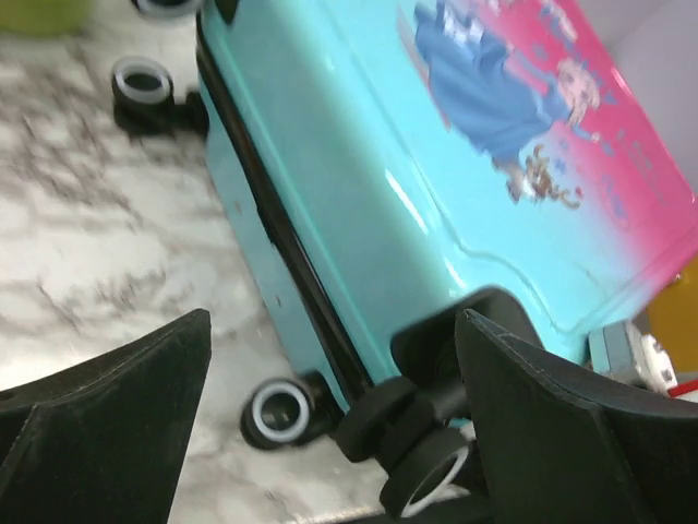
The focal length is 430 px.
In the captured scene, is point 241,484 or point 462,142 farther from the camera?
point 241,484

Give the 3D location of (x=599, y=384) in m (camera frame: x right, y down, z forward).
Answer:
(0.048, 0.023, 0.082)

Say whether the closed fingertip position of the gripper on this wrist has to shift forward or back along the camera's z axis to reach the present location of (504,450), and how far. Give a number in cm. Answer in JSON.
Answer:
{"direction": "back", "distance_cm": 4.6}

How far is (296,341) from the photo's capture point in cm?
38.5

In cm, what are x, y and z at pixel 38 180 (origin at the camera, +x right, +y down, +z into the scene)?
(-27.7, -7.7, 37.4)

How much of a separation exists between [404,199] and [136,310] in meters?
0.27

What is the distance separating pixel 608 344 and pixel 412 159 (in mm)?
151

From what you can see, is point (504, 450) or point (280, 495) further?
point (280, 495)

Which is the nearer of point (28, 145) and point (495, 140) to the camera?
point (495, 140)

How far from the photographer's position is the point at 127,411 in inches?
3.66

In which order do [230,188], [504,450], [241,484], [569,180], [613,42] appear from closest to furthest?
[504,450], [569,180], [241,484], [230,188], [613,42]

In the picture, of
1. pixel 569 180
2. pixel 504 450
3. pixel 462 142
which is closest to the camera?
pixel 504 450

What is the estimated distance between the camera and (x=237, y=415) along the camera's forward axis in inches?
14.77

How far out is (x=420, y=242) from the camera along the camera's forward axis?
23.1cm

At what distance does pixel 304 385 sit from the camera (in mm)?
370

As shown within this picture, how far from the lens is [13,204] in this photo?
1.177 feet

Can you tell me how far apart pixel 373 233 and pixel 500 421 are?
0.507ft

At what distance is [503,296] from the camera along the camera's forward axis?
0.23m

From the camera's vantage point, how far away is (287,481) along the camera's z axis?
373mm

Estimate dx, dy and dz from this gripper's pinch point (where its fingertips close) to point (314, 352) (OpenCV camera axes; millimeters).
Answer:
(-25, 53, 212)

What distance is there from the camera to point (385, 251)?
244 mm

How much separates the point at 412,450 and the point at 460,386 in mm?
40

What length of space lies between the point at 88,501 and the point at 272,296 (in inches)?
12.67

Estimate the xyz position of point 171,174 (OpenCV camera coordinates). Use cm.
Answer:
(-18.2, -9.4, 43.0)

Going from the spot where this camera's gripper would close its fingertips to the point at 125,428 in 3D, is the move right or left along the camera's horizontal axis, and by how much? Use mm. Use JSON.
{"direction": "left", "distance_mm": 43}

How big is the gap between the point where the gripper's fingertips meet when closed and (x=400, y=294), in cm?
10.0
